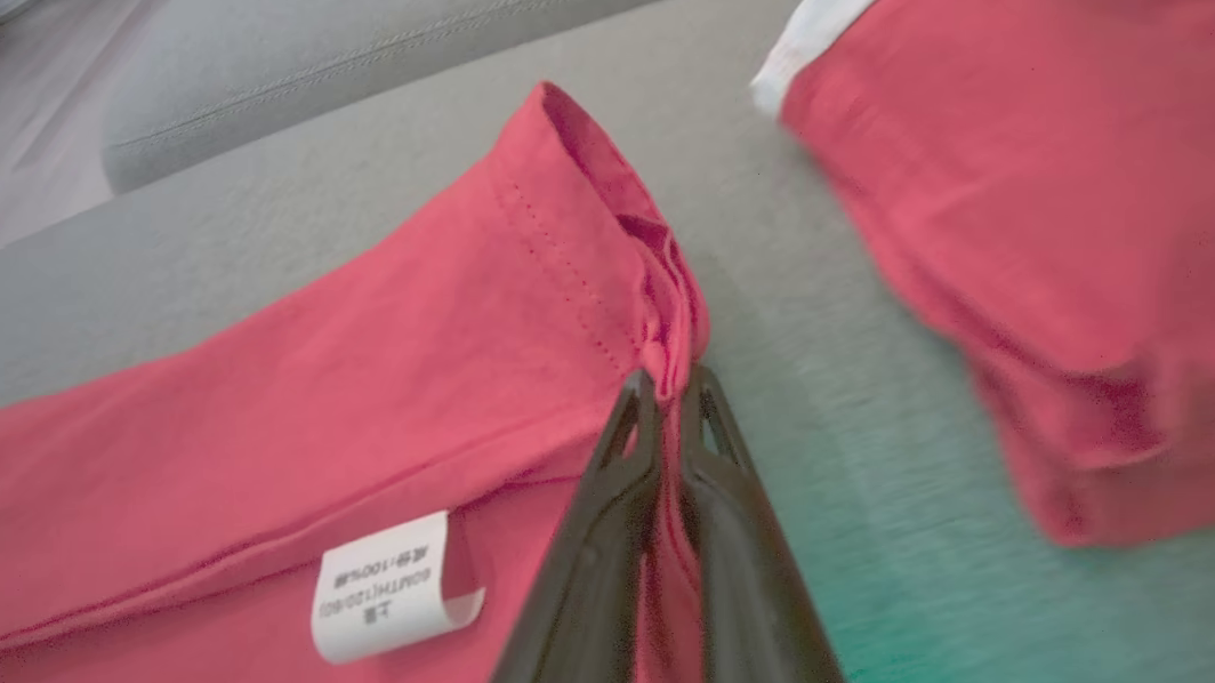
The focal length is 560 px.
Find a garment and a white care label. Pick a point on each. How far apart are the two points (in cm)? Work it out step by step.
Garment: at (1080, 96), depth ≈ 11.7 cm
White care label: at (380, 607), depth ≈ 11.0 cm
Offset across the image ≈ 17.9 cm
Depth offset = 11.7 - 11.0 = 0.7 cm
Total distance = sqrt(offset across the image^2 + depth offset^2) = sqrt(17.9^2 + 0.7^2) = 17.9 cm
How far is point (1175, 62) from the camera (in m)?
0.119
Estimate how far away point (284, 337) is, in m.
0.158
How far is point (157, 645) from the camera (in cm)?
12.4
